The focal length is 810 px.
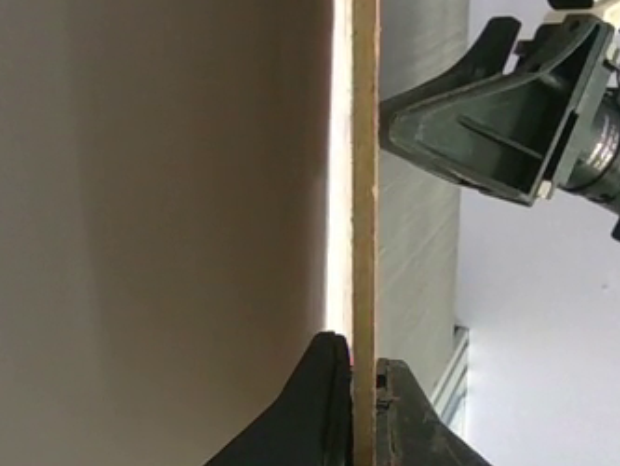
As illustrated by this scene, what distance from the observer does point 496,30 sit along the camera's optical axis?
471 millimetres

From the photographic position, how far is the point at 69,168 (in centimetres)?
23.2

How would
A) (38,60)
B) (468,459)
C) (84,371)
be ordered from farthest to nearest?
(84,371)
(38,60)
(468,459)

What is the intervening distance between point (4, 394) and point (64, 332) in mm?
26

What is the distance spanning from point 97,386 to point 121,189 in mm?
61

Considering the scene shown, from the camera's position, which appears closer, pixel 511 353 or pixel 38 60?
pixel 38 60

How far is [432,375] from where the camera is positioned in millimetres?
685

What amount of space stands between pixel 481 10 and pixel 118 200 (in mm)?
522

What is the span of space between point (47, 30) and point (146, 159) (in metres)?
0.058

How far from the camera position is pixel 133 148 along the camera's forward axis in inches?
10.18

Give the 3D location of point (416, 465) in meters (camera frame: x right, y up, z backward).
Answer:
(0.012, -0.026, -0.088)

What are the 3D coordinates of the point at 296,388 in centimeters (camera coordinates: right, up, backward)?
(-0.2, -2.3, -11.9)

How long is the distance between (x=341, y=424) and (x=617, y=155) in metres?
0.395

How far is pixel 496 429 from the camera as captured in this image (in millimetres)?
837

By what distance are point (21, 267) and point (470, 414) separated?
0.700 meters

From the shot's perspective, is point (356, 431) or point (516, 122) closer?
point (356, 431)

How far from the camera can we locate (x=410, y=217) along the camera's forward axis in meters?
0.568

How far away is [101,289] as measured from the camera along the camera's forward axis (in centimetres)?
24.9

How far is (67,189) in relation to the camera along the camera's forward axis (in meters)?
0.231

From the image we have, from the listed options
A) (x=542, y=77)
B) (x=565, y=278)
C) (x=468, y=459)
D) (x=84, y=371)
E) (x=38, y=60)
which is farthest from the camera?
(x=565, y=278)

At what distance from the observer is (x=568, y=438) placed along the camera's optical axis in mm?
806

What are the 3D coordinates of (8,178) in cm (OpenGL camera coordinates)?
(-7.5, 1.3, -21.0)

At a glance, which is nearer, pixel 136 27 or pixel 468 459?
pixel 468 459
